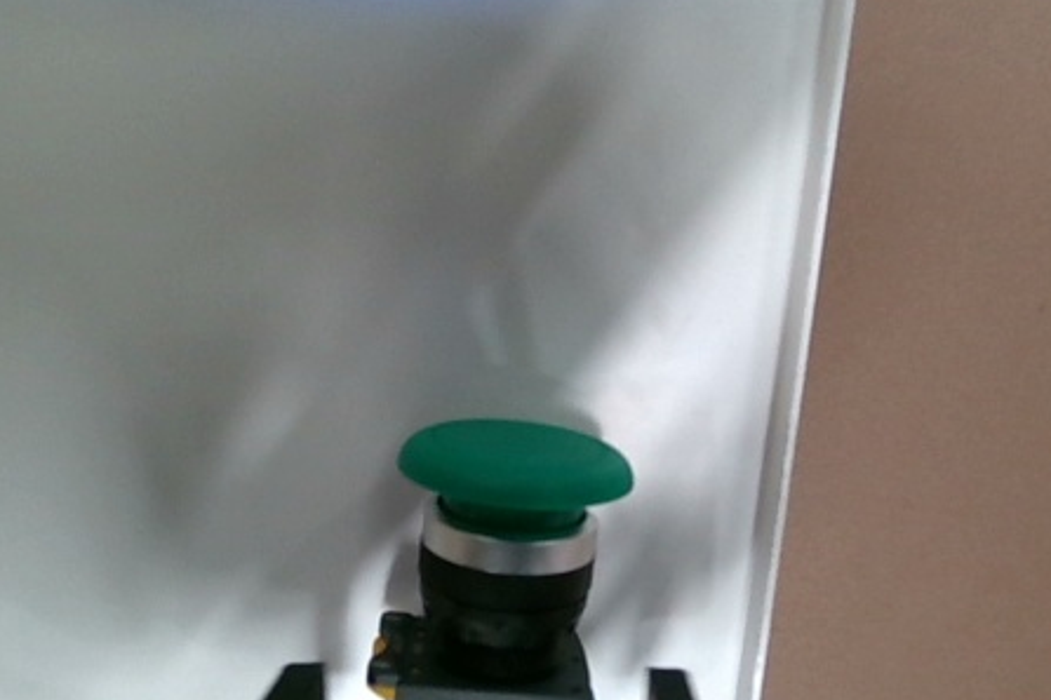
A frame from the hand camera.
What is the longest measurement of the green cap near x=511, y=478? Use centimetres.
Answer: 4.1 cm
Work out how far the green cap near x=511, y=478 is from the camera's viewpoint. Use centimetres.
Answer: 15.8 cm
